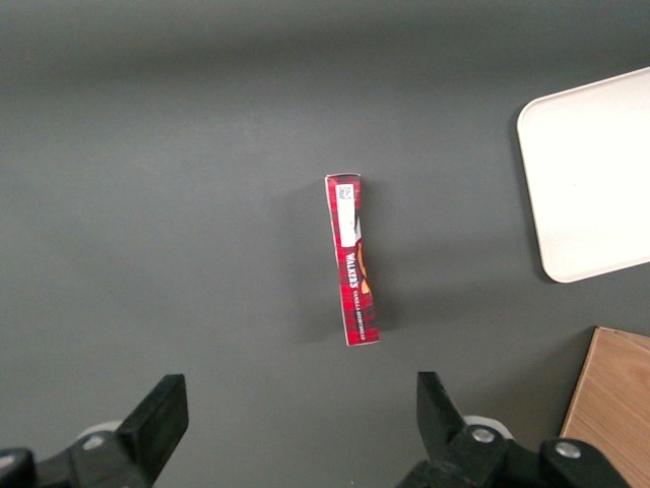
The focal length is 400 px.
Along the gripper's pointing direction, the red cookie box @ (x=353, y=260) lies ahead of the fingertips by 31 centimeters.
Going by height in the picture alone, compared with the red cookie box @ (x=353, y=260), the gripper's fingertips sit lower.
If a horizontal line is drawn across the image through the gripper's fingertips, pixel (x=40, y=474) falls below it.
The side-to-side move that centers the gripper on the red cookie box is 4 centimeters to the right.
